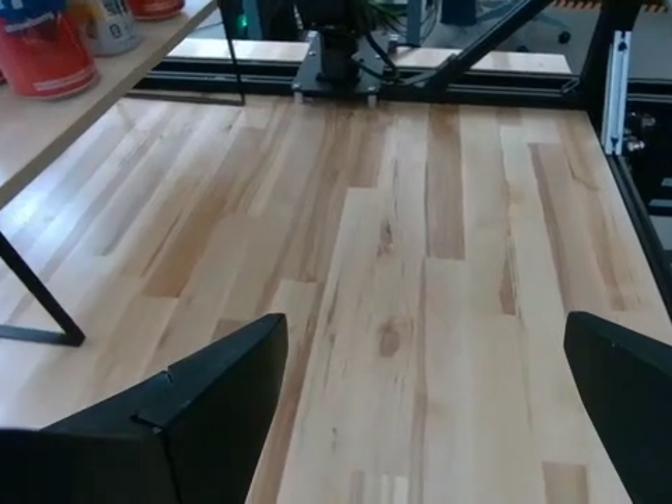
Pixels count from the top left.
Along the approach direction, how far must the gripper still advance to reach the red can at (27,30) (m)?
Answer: About 0.27 meters, forward only.
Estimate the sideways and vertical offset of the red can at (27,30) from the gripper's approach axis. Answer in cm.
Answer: Go 28 centimeters to the left and 10 centimeters up.
